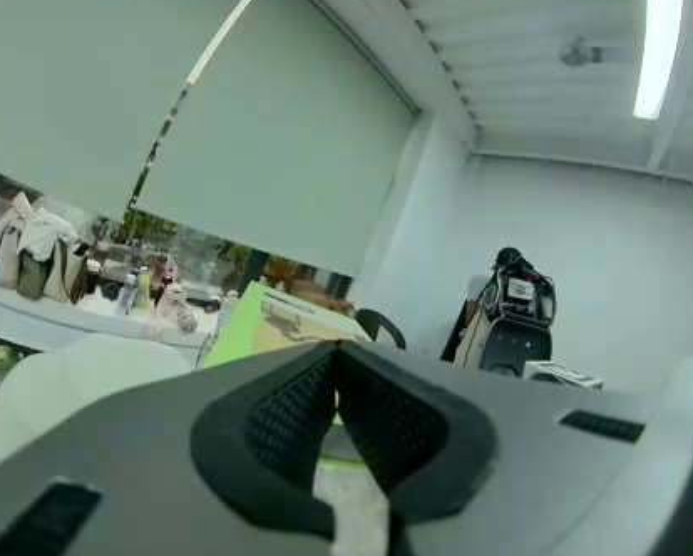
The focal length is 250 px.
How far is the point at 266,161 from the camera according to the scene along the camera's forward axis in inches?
52.94

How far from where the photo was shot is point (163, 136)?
92.8 centimetres

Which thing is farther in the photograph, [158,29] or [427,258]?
[427,258]

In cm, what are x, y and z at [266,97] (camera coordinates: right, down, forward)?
(-46.7, -102.8, 118.2)

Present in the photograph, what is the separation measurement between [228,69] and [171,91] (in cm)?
33.6

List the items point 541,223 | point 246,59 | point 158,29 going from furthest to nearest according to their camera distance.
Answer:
point 541,223 → point 246,59 → point 158,29

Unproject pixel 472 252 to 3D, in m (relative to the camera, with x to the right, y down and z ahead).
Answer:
(1.383, -0.244, 2.619)

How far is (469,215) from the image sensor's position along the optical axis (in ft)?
8.76

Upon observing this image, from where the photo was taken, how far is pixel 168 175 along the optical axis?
102.2 centimetres

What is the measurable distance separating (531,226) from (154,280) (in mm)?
3227

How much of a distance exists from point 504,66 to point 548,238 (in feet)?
5.61

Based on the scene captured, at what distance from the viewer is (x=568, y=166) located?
80.98 inches

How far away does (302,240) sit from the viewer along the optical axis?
171.9 centimetres

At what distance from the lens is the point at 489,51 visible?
4.480 ft

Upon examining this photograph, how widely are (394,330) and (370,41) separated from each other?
2371 mm

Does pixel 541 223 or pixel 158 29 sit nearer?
pixel 158 29

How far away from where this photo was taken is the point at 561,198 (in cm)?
211.1

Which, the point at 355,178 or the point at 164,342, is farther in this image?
the point at 355,178

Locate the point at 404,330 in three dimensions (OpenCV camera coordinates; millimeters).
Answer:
(617, 577, 2746)

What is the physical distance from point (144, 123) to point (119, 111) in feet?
0.45

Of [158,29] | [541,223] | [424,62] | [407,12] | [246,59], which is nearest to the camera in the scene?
[158,29]

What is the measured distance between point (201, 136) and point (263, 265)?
0.89 meters

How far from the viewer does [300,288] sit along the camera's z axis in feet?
6.72
